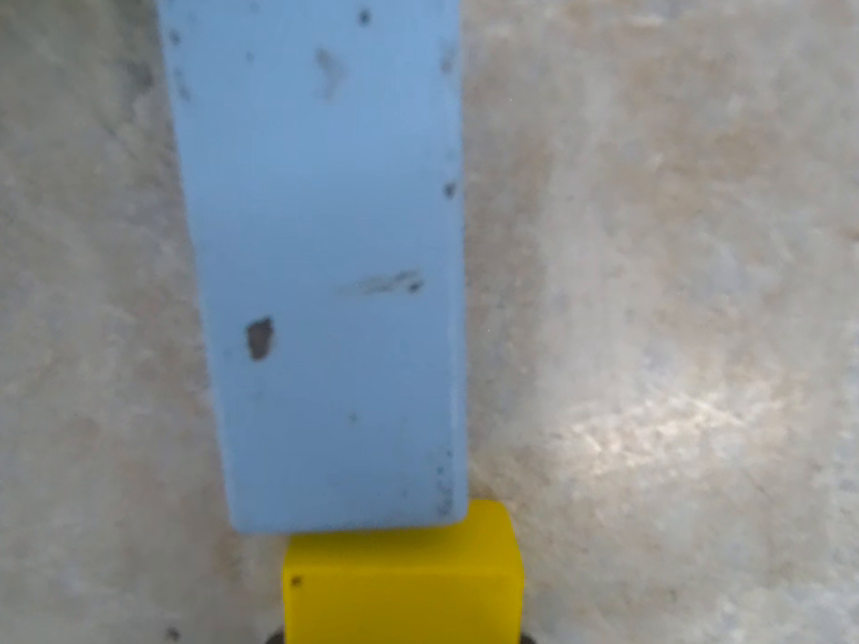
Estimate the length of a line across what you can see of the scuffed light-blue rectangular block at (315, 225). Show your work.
Real size ≈ 2.8 cm
Edge pixels: (191, 234), (461, 216)
Size in the image = √((461 − 191)² + (234 − 216)²) = 271 px
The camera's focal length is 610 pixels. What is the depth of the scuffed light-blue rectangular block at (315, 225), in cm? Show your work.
Depth = focal length × real size / size in the image = 610 × 2.8 / 271 = 6.3 cm
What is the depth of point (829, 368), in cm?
8.5
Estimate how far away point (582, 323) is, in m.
0.08
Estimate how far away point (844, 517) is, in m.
0.09
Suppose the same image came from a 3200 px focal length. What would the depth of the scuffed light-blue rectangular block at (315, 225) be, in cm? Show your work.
Depth = focal length × real size / size in the image = 3200 × 2.8 / 271 = 33.1 cm
